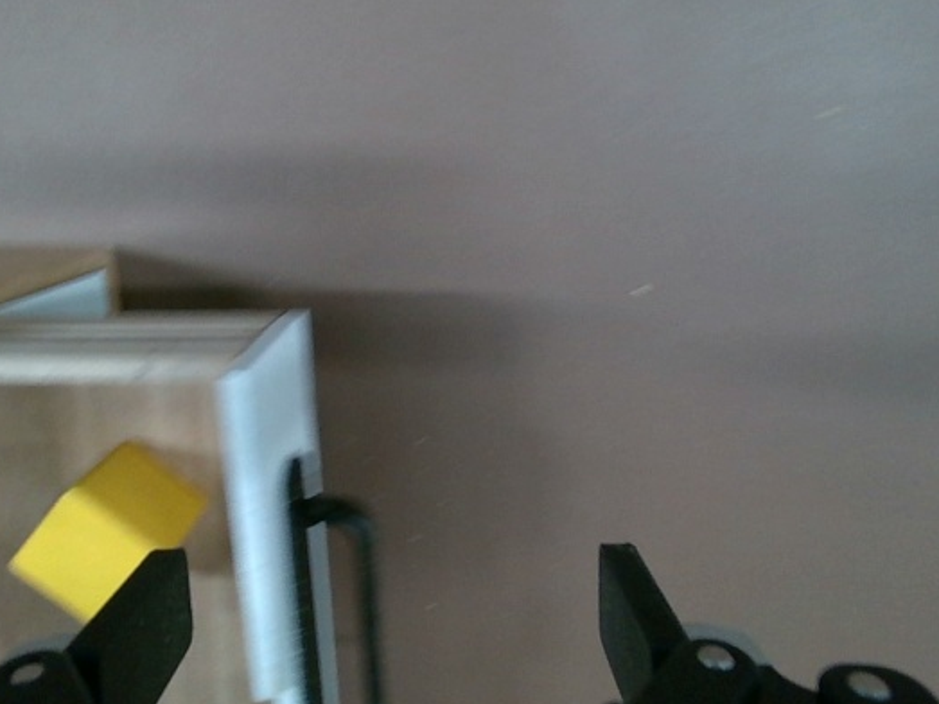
Input: With depth held fixed, what translation aligns the gripper with the handle at (x=363, y=588)? Roughly is fine. Don't use digits.
Output: left by one inch; down by three inches
Input: Is the block at (x=103, y=532) on the left or right of the gripper as seen in the photo?
Output: left
Input: How much more must the gripper move forward for its fingers to be level with the block at (x=103, y=532)? Roughly is fine. Don't use digits.
Output: five inches
